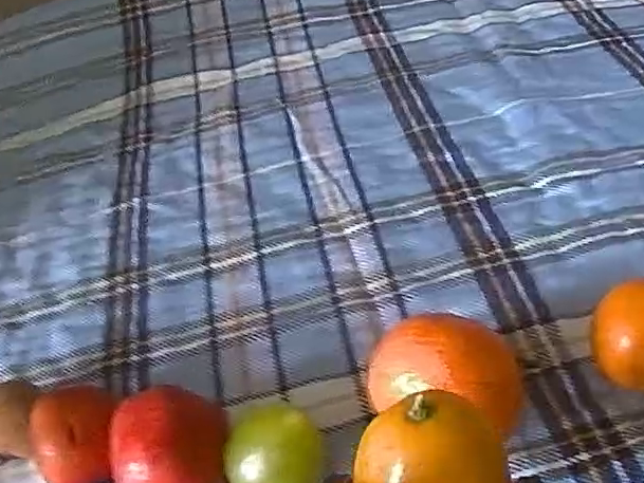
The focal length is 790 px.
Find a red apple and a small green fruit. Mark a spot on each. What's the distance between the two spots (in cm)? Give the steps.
Red apple: pixel (166, 452), depth: about 18.6 cm
Small green fruit: pixel (272, 454), depth: about 18.9 cm
Offset across the image: about 2.7 cm
Depth offset = 18.9 - 18.6 = 0.3 cm
Distance = sqrt(offset across the image^2 + depth offset^2) = sqrt(2.7^2 + 0.3^2) = 2.7 cm
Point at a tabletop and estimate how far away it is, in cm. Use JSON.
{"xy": [393, 93], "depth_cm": 33.9}
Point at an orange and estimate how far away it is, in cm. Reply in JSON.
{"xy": [430, 481], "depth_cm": 12.9}
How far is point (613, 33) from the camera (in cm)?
36.3
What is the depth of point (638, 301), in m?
0.203
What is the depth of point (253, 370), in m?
0.237
